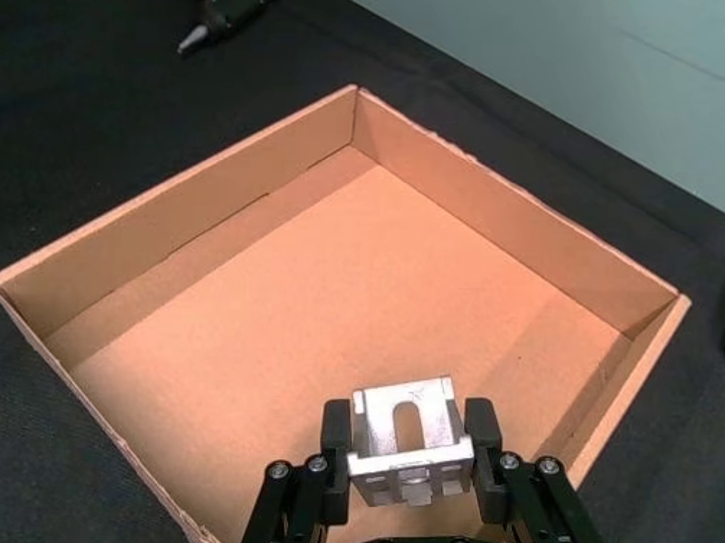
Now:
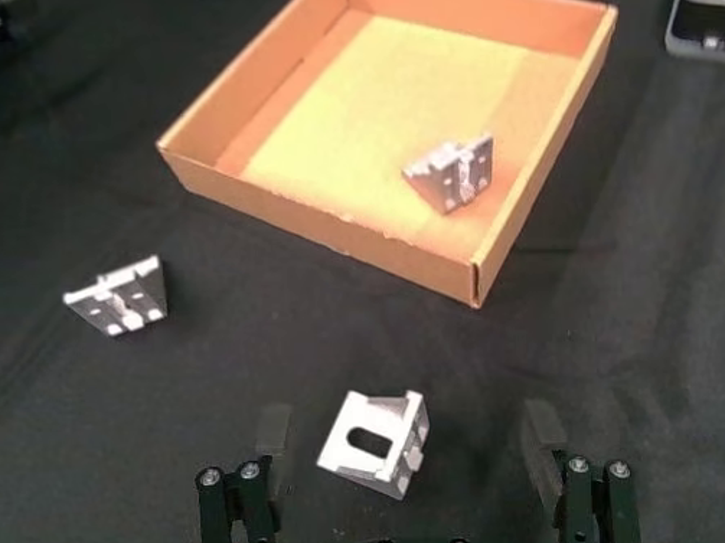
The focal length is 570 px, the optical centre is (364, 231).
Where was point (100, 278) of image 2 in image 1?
out of view
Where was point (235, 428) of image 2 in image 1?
out of view
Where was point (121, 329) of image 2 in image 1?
out of view
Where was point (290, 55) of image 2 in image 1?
[251, 186]
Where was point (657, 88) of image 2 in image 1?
[708, 414]
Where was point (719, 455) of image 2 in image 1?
out of view
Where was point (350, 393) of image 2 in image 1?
out of view
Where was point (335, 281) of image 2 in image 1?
out of view
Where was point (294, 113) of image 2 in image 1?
[226, 270]
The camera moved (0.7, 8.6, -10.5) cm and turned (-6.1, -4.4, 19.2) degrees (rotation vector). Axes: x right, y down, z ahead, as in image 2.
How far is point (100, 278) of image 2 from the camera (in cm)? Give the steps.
Same point in image 1: out of view, so can't triangulate
Depth ≈ 31.6 cm
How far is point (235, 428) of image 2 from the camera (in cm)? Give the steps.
Same point in image 1: out of view, so can't triangulate
Depth ≈ 26.5 cm
